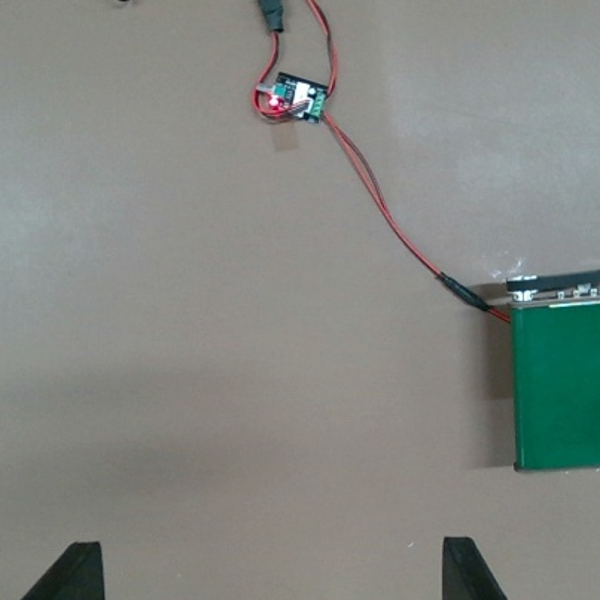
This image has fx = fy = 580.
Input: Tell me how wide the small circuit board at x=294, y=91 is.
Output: 3.5 centimeters
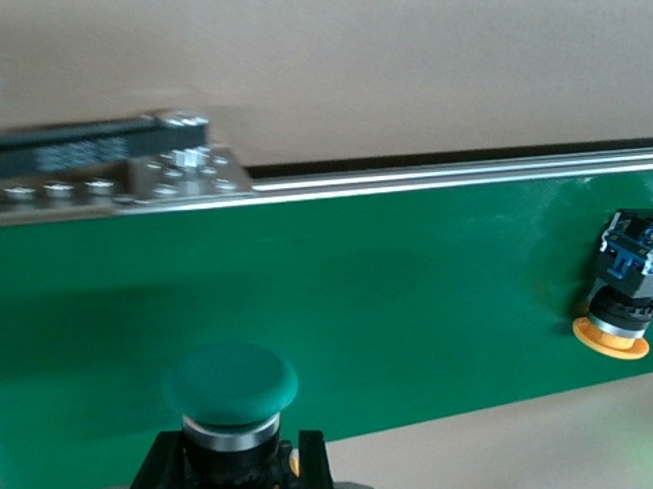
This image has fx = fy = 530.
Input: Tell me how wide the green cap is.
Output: 3.7 centimeters
